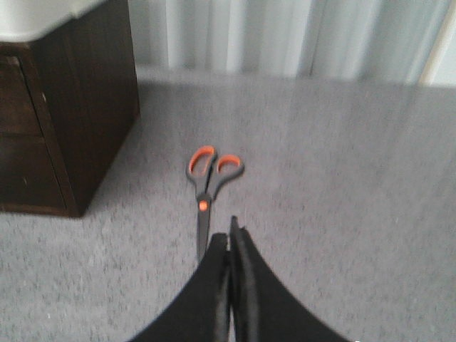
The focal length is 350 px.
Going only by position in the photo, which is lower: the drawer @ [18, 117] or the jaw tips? the jaw tips
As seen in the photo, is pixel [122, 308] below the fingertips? yes
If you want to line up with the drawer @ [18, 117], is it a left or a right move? left
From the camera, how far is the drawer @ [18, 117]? ~12.4 inches
